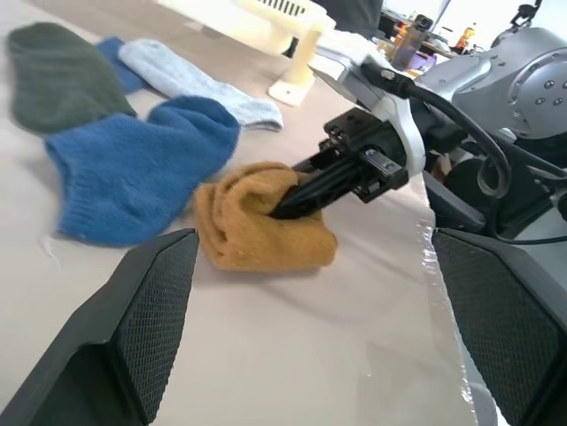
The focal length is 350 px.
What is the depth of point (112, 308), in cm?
6.2
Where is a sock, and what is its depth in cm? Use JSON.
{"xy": [243, 239], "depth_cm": 19.5}
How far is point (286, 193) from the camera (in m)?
0.225
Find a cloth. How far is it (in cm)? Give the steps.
Position in the image: (170, 74)
Opposite edges: (122, 47), (278, 130)
Span in the image = sqrt((278 - 122)^2 + (130 - 47)^2) = 177 px
Real span: about 17.7 cm
Depth = focal length * real span / span in the image = 350 * 17.7 / 177 = 35.0 cm
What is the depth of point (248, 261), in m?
0.199
